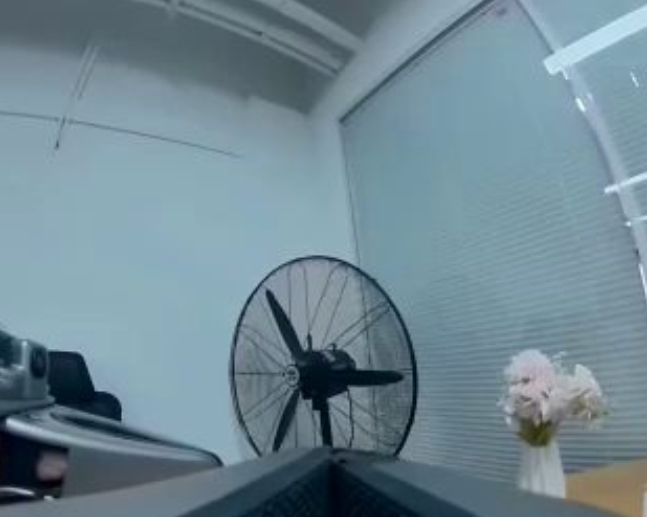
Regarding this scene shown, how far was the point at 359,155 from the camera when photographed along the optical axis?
5.204 ft

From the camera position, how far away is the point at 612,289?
656 millimetres

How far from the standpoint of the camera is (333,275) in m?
0.999

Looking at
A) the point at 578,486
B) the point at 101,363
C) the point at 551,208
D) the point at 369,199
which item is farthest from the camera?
the point at 369,199

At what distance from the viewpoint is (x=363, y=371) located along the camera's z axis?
0.835 metres

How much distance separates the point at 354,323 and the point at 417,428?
0.558 metres

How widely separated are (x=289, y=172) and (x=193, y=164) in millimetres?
540

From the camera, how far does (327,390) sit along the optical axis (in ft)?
3.186

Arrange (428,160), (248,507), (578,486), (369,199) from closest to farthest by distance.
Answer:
(248,507) < (578,486) < (428,160) < (369,199)

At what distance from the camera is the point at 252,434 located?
1.081 meters

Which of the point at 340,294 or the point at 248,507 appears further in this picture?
the point at 340,294

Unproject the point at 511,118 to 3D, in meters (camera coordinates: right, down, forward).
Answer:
(0.634, -0.490, 0.947)

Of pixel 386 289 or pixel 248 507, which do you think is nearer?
pixel 248 507

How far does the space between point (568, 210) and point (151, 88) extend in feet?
6.140

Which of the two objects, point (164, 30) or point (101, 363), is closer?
point (101, 363)

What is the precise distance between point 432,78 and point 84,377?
5.797 feet

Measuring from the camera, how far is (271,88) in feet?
6.315

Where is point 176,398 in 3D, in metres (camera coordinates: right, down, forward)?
(-0.588, 0.548, 1.114)

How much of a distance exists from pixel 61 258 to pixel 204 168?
76.0 cm

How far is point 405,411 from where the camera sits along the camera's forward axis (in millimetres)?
745

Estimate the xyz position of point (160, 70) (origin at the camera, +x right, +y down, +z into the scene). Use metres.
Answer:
(-0.879, -1.040, 1.502)

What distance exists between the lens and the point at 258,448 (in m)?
1.033

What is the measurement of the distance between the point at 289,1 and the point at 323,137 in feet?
2.524
